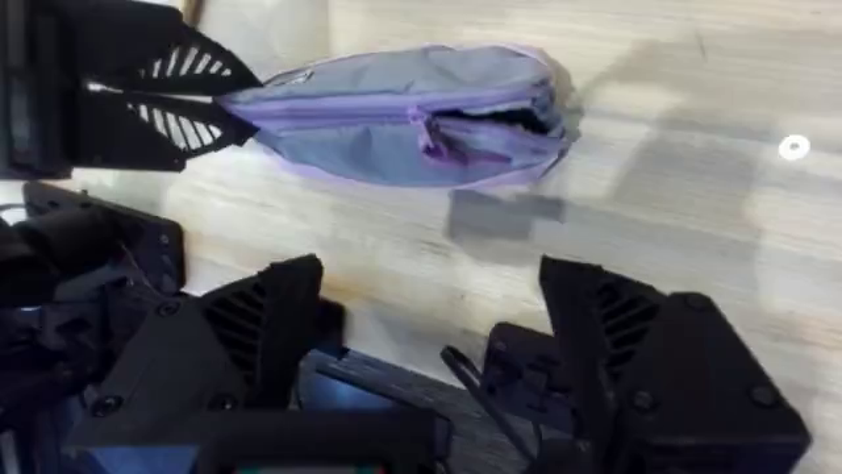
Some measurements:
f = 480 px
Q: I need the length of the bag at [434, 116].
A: The real-world length of the bag at [434, 116] comes to approximately 7.1 inches.
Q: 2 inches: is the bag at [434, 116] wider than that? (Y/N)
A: Y
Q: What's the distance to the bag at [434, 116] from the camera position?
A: From where the picture was taken, the bag at [434, 116] is about 9.2 inches away.
